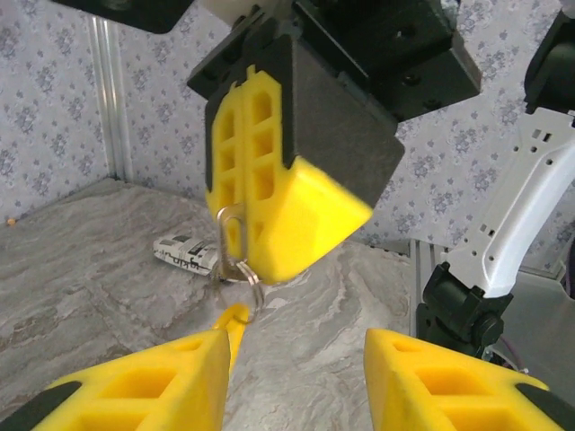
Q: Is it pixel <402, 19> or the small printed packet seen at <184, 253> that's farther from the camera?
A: The small printed packet seen at <184, 253>
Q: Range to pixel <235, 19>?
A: Approximately 14.0 centimetres
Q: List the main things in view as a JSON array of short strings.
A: ["robot gripper fingers", "second robot gripper", "metal clip with a ring", "printed packet", "robot arm section", "marbled surface", "floral wallpaper"]
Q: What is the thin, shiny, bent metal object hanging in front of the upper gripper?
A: A metal clip with a ring
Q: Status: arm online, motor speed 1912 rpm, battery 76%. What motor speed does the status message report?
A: 1912 rpm
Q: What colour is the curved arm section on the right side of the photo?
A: The curved arm section on the right is white.
